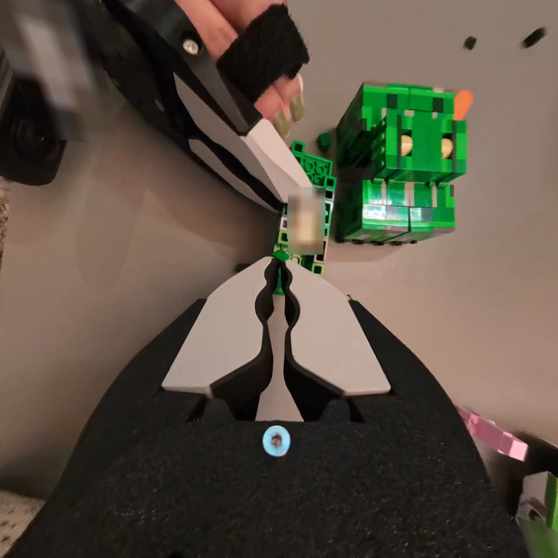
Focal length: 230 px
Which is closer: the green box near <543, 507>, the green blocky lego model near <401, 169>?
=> the green blocky lego model
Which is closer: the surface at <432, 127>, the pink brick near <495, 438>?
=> the surface at <432, 127>
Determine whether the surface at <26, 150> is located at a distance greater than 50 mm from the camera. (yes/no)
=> yes
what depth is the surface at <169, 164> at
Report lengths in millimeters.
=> 185 mm
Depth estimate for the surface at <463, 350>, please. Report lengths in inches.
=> 8.3 in
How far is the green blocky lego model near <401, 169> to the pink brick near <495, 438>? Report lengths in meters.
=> 0.216 m
